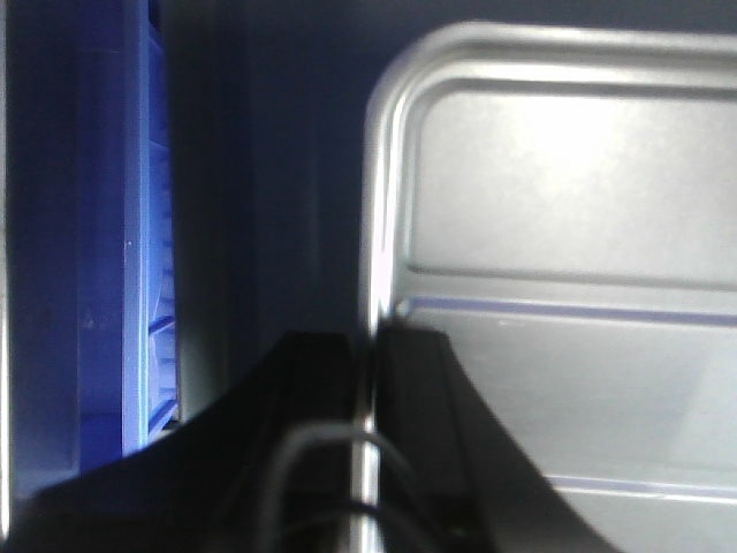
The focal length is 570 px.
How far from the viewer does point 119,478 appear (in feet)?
0.202

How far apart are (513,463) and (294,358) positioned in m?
0.040

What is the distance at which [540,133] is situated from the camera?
4.24 inches

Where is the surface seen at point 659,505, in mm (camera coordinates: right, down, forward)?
(71, 59, 133)

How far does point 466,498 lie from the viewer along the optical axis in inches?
2.53

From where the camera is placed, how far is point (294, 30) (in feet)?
0.423

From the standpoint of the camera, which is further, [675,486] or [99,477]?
[675,486]

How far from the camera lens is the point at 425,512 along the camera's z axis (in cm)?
6.5

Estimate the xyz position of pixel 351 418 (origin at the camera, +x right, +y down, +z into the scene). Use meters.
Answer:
(0.000, 0.026, 0.088)

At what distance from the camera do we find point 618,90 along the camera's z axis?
104mm

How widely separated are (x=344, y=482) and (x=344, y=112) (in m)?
0.083

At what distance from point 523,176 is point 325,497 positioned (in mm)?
69

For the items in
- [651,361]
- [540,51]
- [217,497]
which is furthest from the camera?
[651,361]

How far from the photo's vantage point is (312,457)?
0.077m

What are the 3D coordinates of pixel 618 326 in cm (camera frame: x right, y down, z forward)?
(5.4, 1.5, 11.8)

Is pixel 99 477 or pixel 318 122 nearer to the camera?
pixel 99 477

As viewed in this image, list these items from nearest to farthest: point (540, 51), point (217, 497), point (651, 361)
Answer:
point (217, 497)
point (540, 51)
point (651, 361)

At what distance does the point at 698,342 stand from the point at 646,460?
0.103 ft

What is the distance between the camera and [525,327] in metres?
0.118

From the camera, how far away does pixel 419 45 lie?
0.330ft

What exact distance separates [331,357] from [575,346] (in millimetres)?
54
